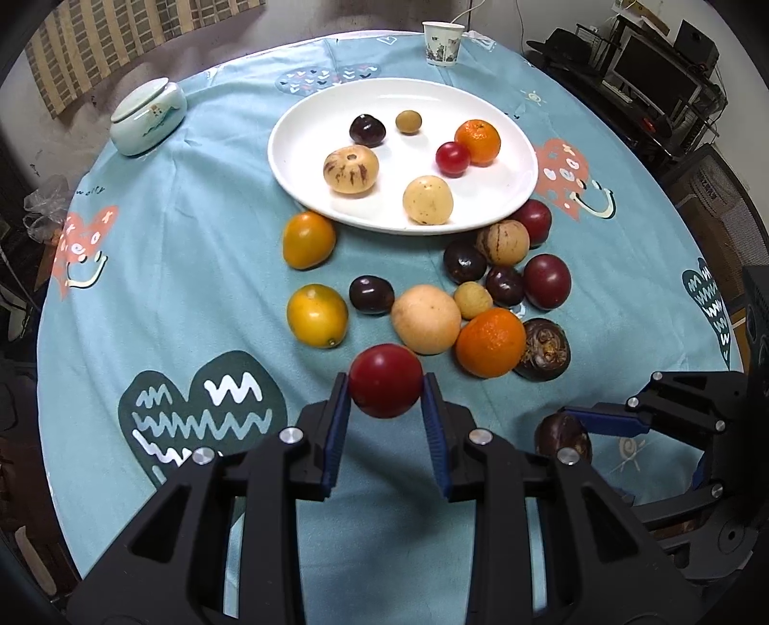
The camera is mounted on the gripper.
Which is the more compact object in reality, the red plum-like fruit near <385, 379> or the speckled pale melon-like fruit near <350, 169>? Answer in JSON.
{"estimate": "red plum-like fruit"}
Which horizontal direction does the speckled pale melon-like fruit near <350, 169> take toward the teal cloth near <192, 231> in this image, right or left? Answer in JSON.
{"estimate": "left"}
The teal cloth near <192, 231> is the destination. Which way should the red plum-like fruit near <385, 379> be pushed: left or right? Answer in JSON.
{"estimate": "left"}
